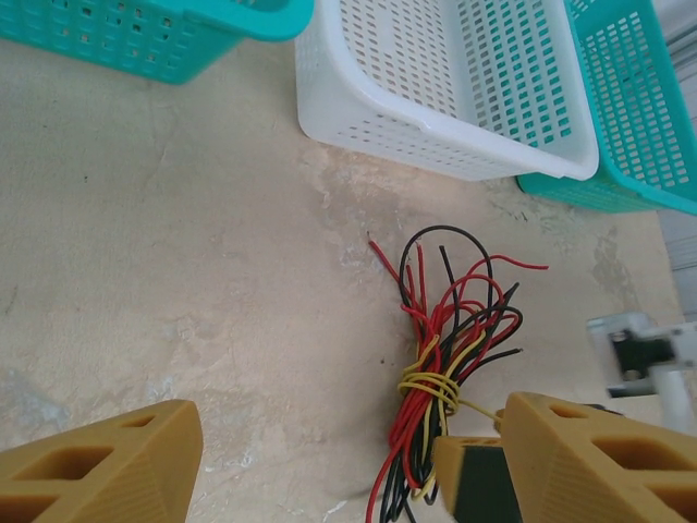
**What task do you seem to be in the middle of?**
I seem to be reaching for a bundle of wires, perhaps to put it in a basket.

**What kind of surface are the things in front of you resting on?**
A worn, beige surface

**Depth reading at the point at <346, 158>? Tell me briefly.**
Approximately 13.3 inches.

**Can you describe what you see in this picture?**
A tied bundle of red, black and yellow wires lies on a worn beige surface near white and teal plastic baskets, with yellow gripper fingers at the bottom of the view.

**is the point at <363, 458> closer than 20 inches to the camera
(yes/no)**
Yes.

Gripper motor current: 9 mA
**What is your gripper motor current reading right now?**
9 mA

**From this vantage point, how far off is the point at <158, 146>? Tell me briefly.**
Approximately 10.1 inches.

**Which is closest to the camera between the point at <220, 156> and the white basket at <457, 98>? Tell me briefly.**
Closer: the point at <220, 156>

